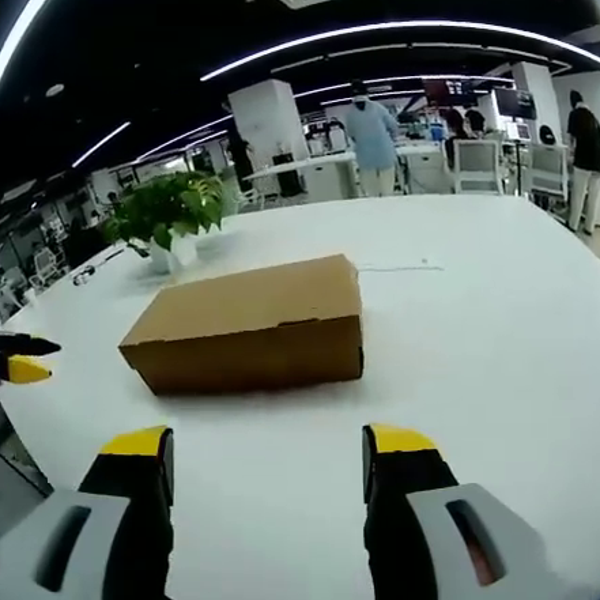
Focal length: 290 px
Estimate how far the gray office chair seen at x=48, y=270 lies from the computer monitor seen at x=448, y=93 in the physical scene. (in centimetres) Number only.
650.9
